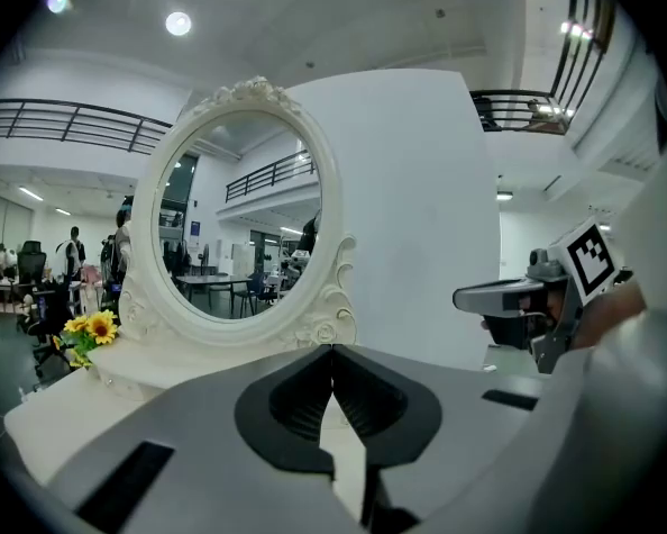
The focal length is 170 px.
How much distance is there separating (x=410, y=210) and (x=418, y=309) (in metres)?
0.375

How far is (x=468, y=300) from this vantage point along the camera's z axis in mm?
172

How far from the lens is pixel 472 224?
1.588 feet

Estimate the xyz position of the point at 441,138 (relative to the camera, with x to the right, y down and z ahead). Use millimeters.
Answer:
(440, -516, 520)

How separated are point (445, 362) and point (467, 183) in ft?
2.151

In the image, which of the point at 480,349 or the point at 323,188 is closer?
the point at 323,188

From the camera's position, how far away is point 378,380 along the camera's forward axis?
6.2 centimetres

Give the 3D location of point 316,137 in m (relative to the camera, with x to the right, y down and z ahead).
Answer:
(-0.043, -0.321, 0.360)

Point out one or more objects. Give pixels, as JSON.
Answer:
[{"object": "mirror", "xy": [241, 249]}]

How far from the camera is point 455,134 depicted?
0.489 m

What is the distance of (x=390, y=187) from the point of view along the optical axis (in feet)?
2.122

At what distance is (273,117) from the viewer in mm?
361

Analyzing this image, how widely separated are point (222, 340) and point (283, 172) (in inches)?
161.68

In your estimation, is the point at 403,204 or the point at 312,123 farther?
the point at 403,204

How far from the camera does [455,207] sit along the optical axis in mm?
513

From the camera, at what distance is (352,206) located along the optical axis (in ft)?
2.437

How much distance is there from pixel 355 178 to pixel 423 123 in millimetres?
403
